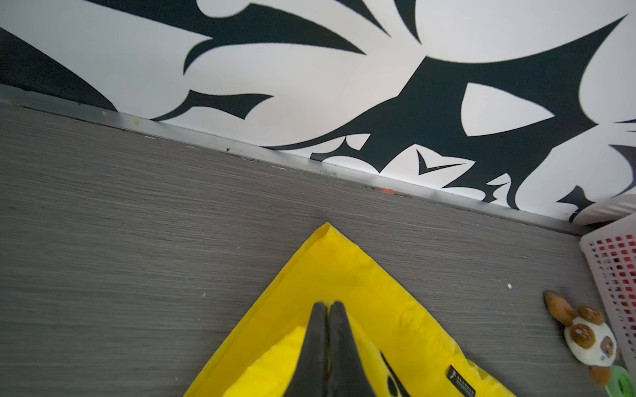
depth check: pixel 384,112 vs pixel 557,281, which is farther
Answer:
pixel 557,281
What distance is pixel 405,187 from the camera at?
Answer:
377mm
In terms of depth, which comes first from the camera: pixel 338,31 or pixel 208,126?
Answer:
pixel 338,31
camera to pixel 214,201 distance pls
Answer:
274mm
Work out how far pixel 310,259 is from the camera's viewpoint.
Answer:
278mm
